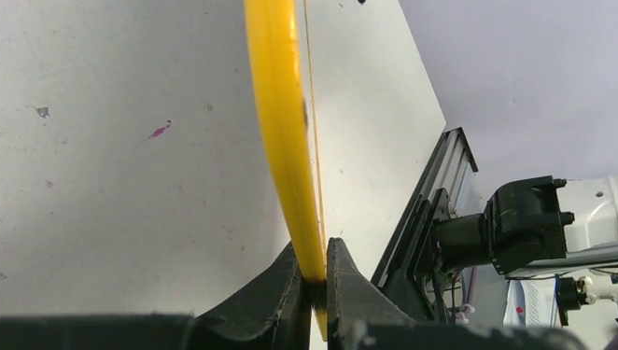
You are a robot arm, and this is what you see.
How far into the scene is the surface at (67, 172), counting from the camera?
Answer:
~18.1 cm
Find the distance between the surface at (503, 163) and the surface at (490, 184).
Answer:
~4.8 cm
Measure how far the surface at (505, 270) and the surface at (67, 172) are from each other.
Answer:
~42.0 cm
